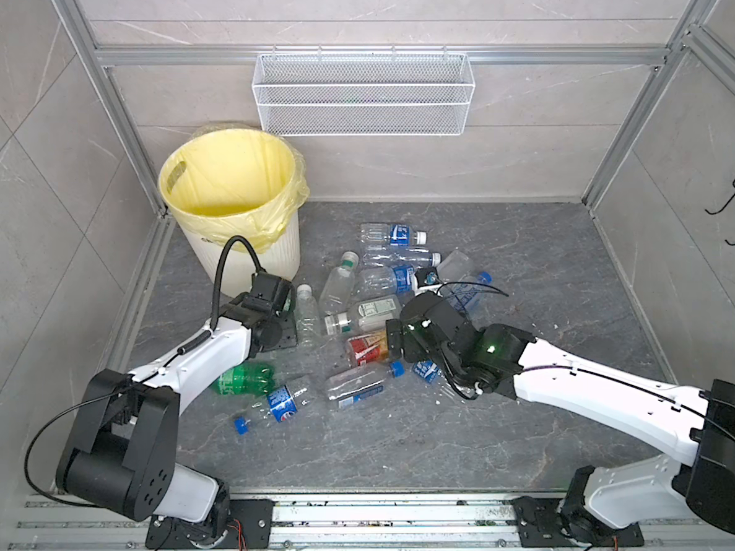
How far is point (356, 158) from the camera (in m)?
1.16
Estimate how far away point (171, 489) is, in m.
0.54
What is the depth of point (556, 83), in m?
1.01
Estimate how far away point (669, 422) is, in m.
0.44
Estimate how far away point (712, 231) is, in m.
0.86
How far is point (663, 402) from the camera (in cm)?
45.2
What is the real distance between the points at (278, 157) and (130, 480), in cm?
64.9
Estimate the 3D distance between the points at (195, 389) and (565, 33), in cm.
94.0
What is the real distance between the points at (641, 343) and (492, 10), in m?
0.76
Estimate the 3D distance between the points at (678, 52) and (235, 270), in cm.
100.1
